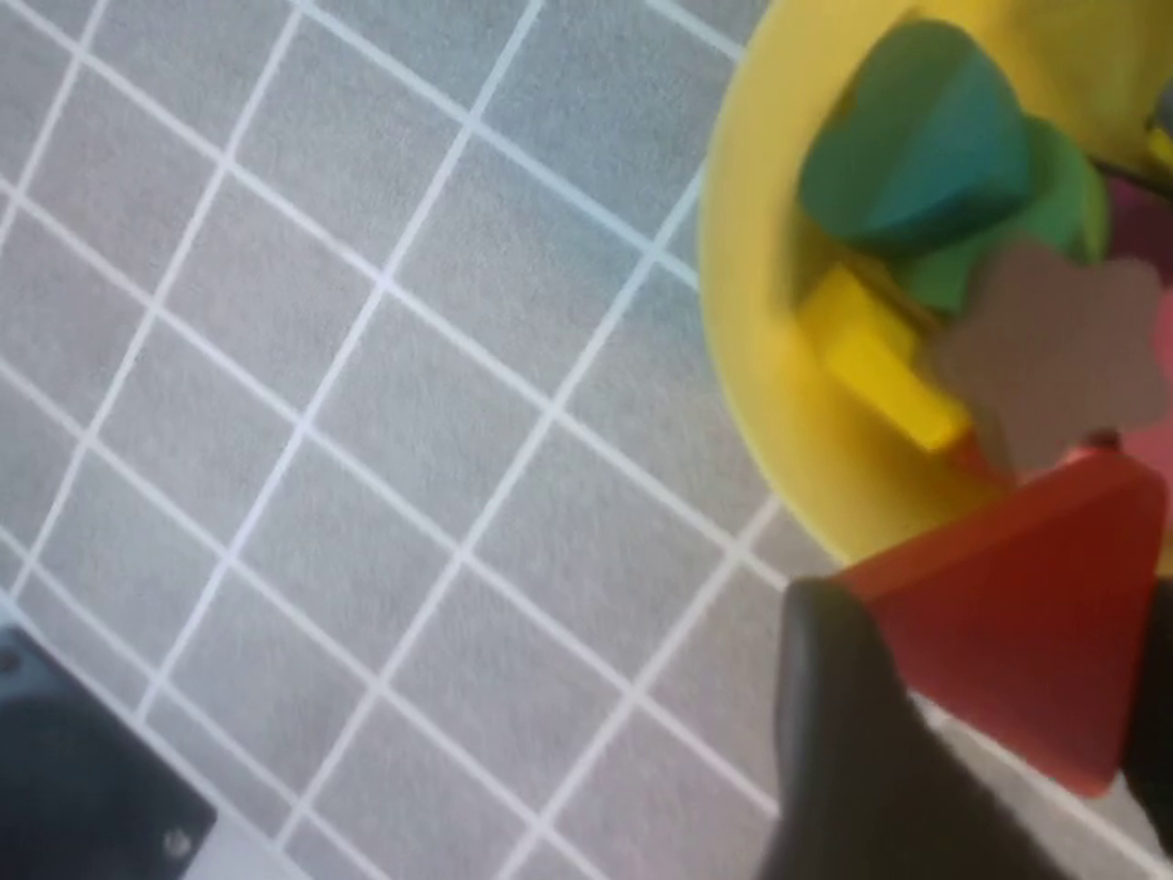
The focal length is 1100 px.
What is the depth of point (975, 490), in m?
0.183
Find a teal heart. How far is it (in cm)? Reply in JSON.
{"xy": [922, 160], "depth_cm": 16.8}
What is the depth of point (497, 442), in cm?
23.8
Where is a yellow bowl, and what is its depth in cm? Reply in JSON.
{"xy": [1089, 63], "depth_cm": 18.5}
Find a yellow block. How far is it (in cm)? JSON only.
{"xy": [866, 343], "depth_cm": 17.1}
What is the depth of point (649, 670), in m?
0.231
